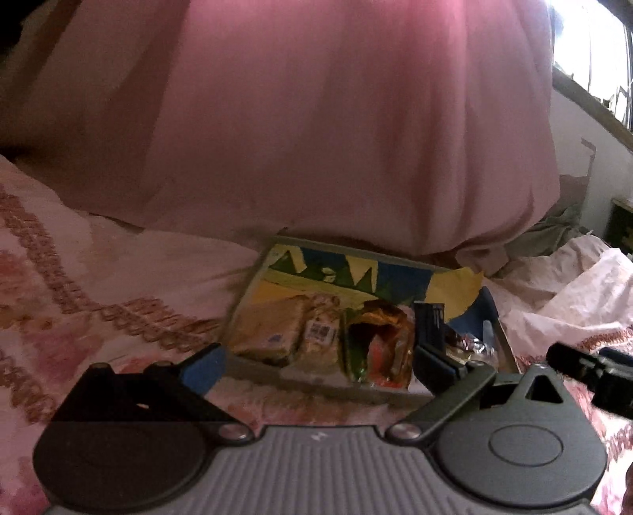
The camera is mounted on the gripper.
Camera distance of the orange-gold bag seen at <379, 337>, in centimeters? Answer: roughly 30.3 centimeters
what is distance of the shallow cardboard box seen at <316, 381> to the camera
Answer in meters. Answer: roughly 0.262 meters
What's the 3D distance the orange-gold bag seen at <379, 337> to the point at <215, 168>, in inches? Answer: roughly 18.5 inches
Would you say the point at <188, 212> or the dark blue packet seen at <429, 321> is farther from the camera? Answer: the point at <188, 212>
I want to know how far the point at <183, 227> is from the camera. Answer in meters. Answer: roughly 0.489 meters
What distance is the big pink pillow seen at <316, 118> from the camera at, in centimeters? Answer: roughly 52.1 centimeters
